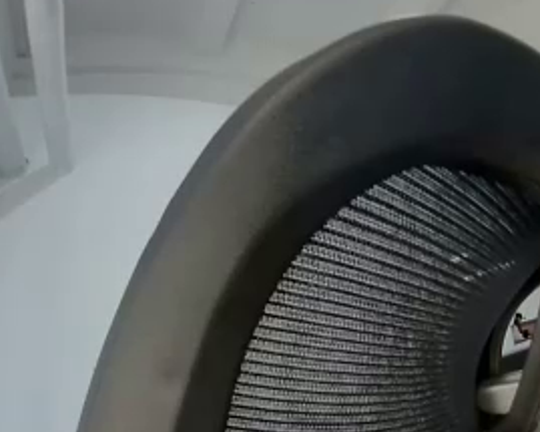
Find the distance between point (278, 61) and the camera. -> The camera depth at point (278, 61) is 2451 millimetres.
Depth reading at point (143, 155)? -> Point (143, 155) sits 1232 millimetres from the camera.
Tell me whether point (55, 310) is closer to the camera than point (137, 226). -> yes
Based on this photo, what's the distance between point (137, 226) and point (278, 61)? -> Measured point to point, point (137, 226) and point (278, 61) are 1941 millimetres apart.
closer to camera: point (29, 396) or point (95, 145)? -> Comparing point (29, 396) and point (95, 145), the smaller distance from the camera belongs to point (29, 396).
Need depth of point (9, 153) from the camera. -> From where the picture was taken, point (9, 153) is about 861 millimetres away.
